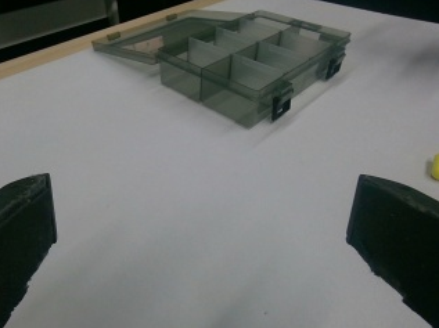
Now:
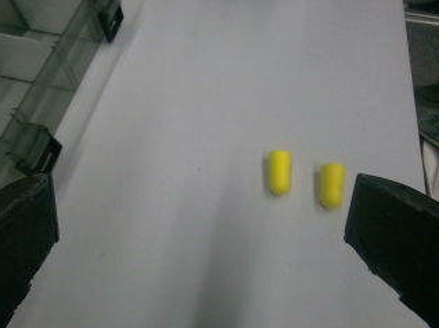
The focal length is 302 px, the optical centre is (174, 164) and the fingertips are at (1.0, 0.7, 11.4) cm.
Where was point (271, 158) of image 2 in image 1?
[437, 155]
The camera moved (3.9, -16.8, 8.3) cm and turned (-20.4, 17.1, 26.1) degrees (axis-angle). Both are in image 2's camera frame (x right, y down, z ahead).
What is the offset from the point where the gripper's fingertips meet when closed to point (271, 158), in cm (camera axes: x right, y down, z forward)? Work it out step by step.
In image 1: (437, 155)
Lens distortion: small
With the camera's turn undone = (437, 155) rotated by (20.4, -17.1, -26.1) degrees = (282, -37)
Disparity in y = -37 - 158 = -195 px
Pixels from centre = -37 - 164 = -201 px
Depth = (focal length * move down - pixels from centre * move ahead) / disparity = (302 * (-16.8) - (-201) * 8.3) / (-195) = (-5073.6 - (-1668.3)) / (-195) = -3405.3 / (-195) = 17.5 cm
Right of the camera = (x - centre x) * depth / focal length = (271 - 174) * 17.5 / 302 = 5.6 cm
Down from the camera = (y - centre y) * depth / focal length = (158 - 164) * 17.5 / 302 = -0.3 cm
From the fingertips = (right, down, depth) - fingertips = (5.6, -0.3, 17.5) - (1.0, 0.7, 11.4) = (4.6, -1.0, 6.1) cm
Between the fingers? no
